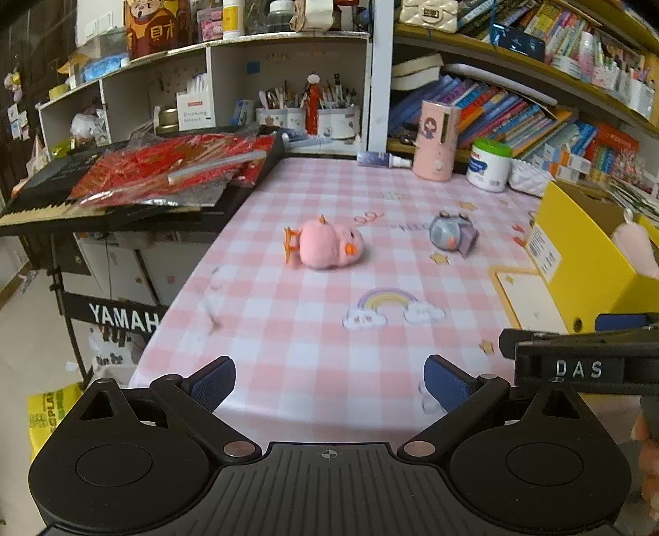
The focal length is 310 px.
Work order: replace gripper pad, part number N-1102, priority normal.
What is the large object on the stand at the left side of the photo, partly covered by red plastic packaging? It is a musical keyboard.
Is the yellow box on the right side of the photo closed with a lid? No, it is open.
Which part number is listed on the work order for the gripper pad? N-1102
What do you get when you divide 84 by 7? 12
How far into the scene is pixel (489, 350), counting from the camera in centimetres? 27.3
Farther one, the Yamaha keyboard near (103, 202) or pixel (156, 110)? pixel (156, 110)
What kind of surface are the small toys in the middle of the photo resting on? They are on a table with a pink and white checked covering.
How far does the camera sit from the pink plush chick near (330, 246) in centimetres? 33.6
